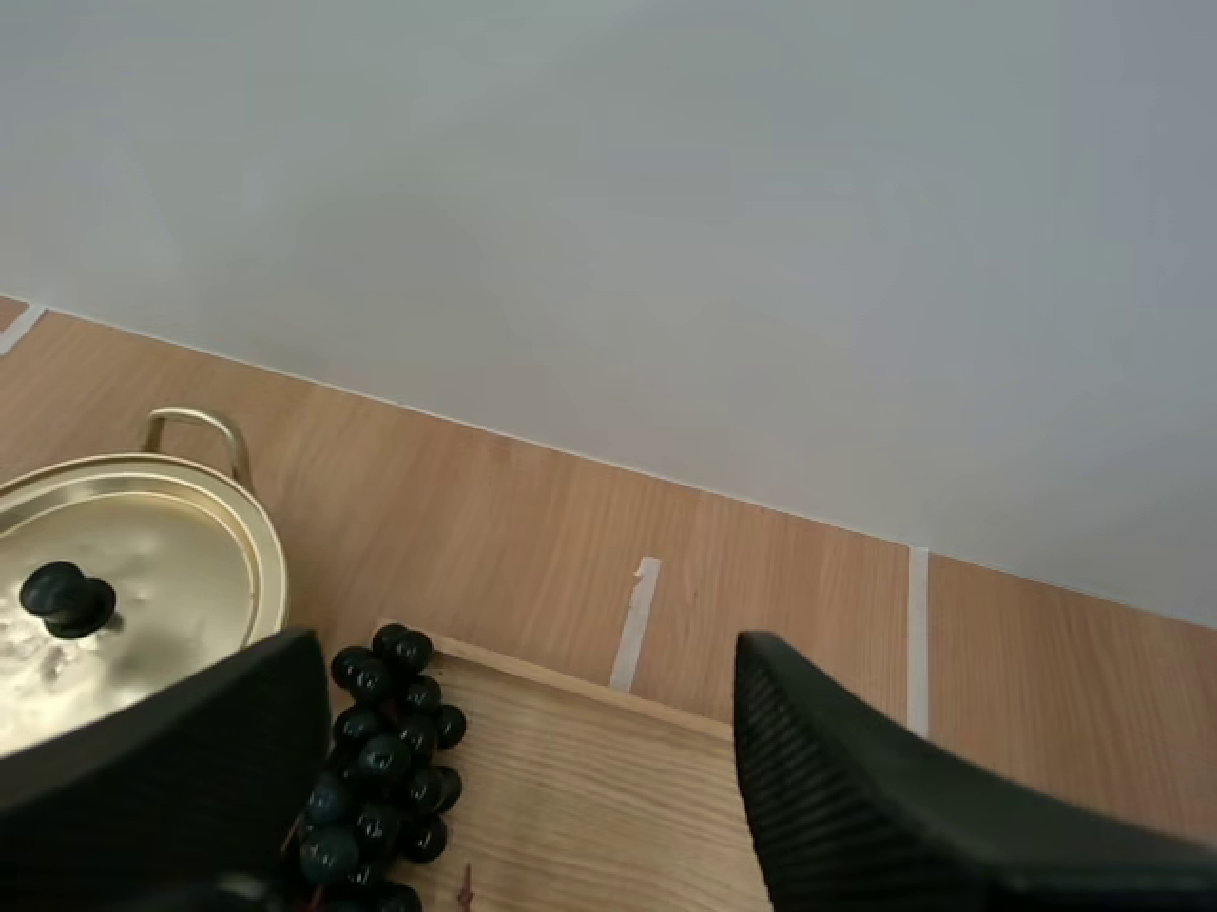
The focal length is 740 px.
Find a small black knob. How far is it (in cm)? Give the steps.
Location: (73, 603)
Endpoints: (38, 568), (98, 628)
Apparent size = √((98 - 38)² + (628 - 568)²) = 85 px
Physical size ≈ 3.4 cm
Depth = focal length × physical size / apparent size = 740 × 3.4 / 85 = 29.6 cm
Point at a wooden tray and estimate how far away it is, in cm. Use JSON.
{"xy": [601, 797], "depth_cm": 35.8}
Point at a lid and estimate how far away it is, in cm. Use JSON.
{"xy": [141, 561], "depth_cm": 33.5}
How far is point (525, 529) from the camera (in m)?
0.449
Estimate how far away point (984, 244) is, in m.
0.294
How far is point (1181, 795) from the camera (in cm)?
39.7
